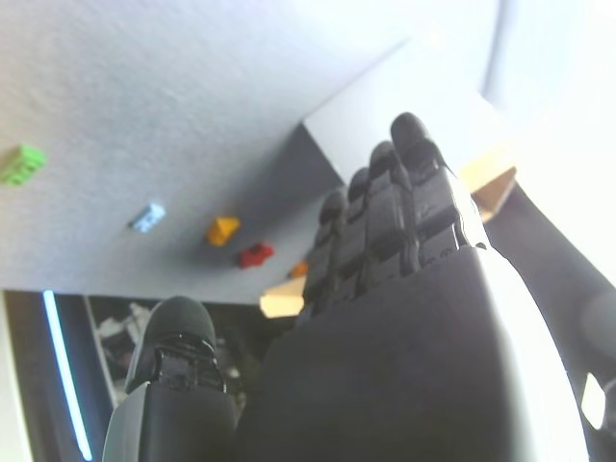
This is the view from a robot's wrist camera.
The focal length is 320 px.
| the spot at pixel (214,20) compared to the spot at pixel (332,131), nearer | The spot at pixel (214,20) |
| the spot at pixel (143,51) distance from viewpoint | 21.0 cm |
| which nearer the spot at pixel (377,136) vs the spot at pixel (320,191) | The spot at pixel (377,136) |
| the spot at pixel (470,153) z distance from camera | 26.6 cm |
